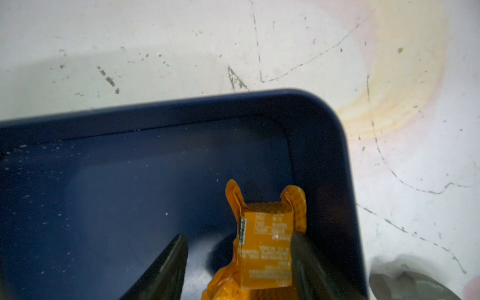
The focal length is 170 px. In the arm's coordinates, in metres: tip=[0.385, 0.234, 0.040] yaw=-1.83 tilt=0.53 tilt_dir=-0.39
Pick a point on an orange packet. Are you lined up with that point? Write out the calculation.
Orange packet: pixel (255, 276)
Going straight down, the gripper lands at: (238, 243)
Error right in the picture ≈ 0.009 m
Error up in the picture ≈ -0.016 m
Picture right, in the arm's axes = (cos(yaw), sin(yaw)) = (cos(-1.83), sin(-1.83)) = (-0.256, -0.967)
Picture up, in the arm's axes = (-sin(yaw), cos(yaw)) = (0.967, -0.256)
Move = error right × picture right + error up × picture up = 0.009 × (-0.256, -0.967) + (-0.016) × (0.967, -0.256) = (-0.018, -0.005) m
New position = tip + move = (0.385, 0.234) + (-0.018, -0.005) = (0.367, 0.229) m
Length of the move = √((-0.018)² + (-0.005)²) = 0.019 m
Lined up (within 0.02 m)? 0.019 < 0.02, so yes
